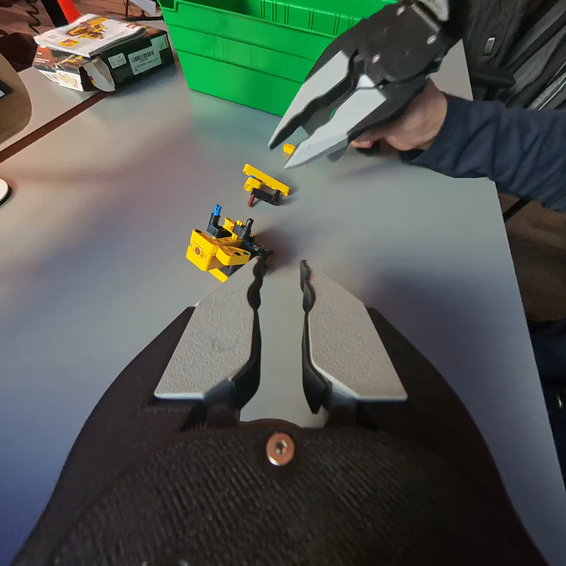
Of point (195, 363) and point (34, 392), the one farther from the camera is point (34, 392).
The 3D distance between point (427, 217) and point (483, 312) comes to 12 cm.
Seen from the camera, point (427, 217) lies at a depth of 27 cm.
